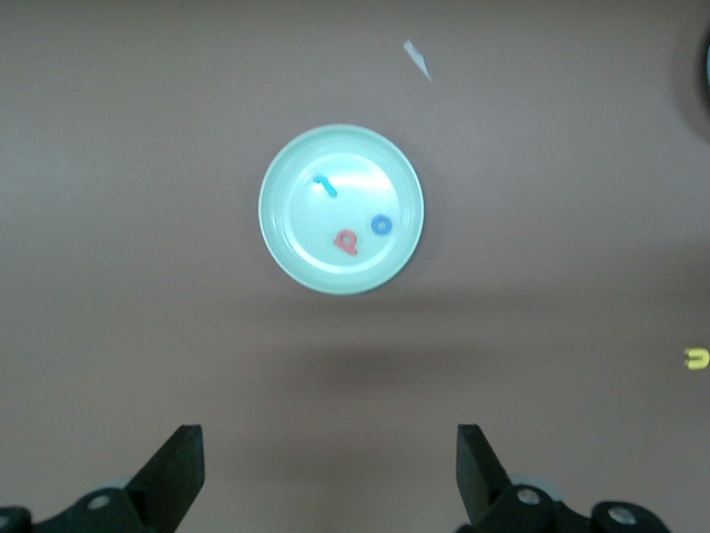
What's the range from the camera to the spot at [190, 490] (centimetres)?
Approximately 13.9 centimetres.
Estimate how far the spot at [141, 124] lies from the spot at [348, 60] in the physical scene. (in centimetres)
Approximately 27.2 centimetres.
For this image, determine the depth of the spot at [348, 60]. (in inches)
Approximately 20.1 inches.
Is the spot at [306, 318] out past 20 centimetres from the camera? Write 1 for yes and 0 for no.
1
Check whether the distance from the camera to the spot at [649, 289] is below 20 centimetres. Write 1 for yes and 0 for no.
0
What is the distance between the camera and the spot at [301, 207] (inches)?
Approximately 20.9 inches.
